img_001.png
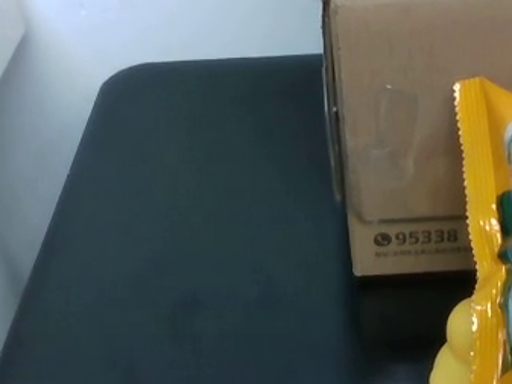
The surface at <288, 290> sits 17.6 inches from the camera.
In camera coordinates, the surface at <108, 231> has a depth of 19.7 inches.
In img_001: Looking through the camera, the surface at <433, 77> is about 14.3 inches away.
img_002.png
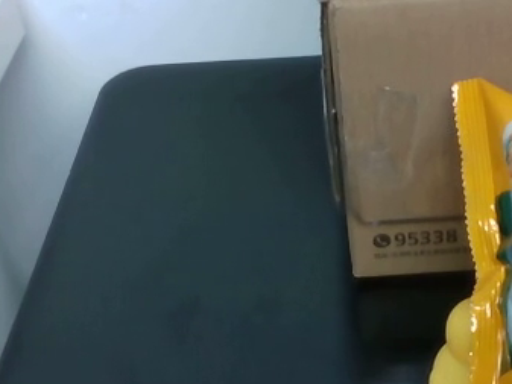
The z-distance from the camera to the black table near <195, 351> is 16.7 inches.
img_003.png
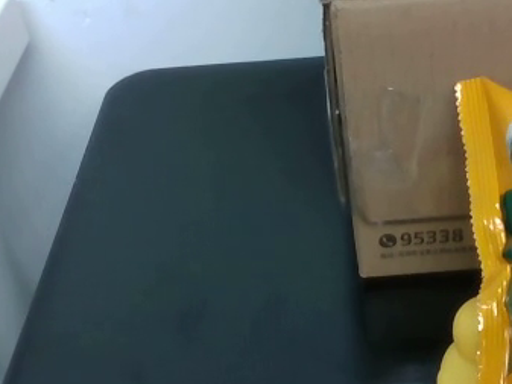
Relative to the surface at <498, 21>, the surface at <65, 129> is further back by 12.8 inches.
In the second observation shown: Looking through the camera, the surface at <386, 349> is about 16.1 inches away.
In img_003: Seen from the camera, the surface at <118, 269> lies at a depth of 19.0 inches.
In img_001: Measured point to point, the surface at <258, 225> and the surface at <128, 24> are 7.8 inches apart.
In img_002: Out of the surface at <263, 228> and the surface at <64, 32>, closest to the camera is the surface at <263, 228>.
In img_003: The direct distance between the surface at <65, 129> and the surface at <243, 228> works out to 9.0 inches.
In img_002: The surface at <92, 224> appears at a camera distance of 20.1 inches.
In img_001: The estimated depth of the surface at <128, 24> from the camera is 24.3 inches.
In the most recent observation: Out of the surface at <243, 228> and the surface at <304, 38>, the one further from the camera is the surface at <304, 38>.
